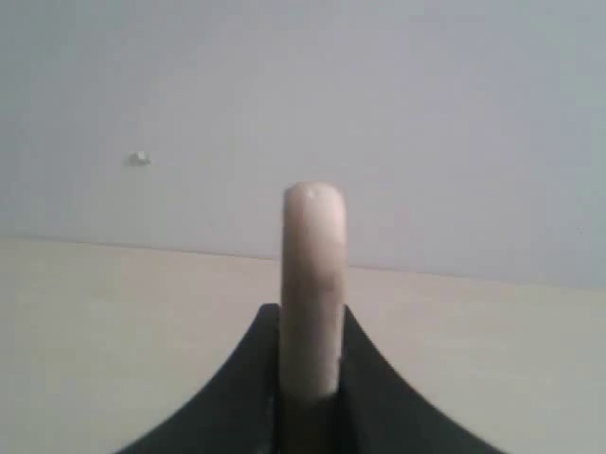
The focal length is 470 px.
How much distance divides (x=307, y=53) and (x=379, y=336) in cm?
30.8

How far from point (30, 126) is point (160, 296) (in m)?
0.242

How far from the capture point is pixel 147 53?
49.4cm

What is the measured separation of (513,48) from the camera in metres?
0.484

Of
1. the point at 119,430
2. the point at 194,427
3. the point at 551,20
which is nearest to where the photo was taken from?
the point at 194,427

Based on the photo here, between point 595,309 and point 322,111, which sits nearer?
point 322,111

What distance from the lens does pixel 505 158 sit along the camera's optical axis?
541 mm

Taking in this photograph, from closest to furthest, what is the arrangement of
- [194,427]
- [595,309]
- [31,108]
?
[194,427] → [31,108] → [595,309]

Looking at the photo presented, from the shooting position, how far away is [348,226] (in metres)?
0.587

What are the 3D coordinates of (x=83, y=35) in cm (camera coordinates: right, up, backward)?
(-22.5, 17.9, -48.8)

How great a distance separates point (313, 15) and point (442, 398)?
1.280ft

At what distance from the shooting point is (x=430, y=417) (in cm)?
7.1

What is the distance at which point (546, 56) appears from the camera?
48.7 centimetres

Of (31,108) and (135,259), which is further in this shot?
(135,259)

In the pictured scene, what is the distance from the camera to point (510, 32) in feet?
1.564

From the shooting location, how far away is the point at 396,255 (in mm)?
604

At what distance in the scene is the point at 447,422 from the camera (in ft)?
0.229

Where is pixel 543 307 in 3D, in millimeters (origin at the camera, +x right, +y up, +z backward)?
(293, -121, -572)

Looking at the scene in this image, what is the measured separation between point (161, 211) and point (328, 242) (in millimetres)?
530

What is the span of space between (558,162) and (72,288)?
1.859 ft

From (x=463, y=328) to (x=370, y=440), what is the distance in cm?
49.9

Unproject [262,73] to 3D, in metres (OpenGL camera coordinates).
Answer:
(-0.042, 0.145, -0.501)

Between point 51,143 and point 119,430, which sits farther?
point 51,143
